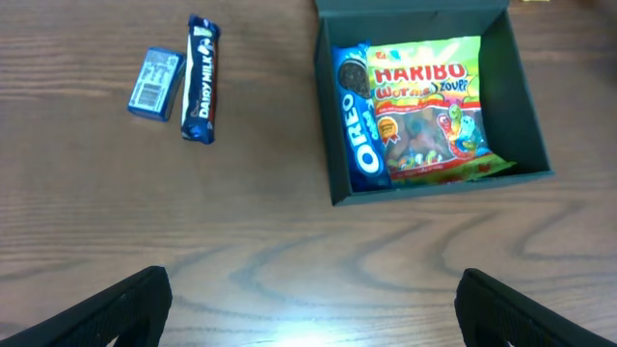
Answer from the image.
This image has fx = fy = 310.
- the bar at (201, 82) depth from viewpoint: 33.8 centimetres
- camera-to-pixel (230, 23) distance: 38.4 centimetres
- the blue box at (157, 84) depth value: 33.7 centimetres
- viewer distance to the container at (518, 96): 31.8 centimetres
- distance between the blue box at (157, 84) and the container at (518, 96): 37.9 centimetres
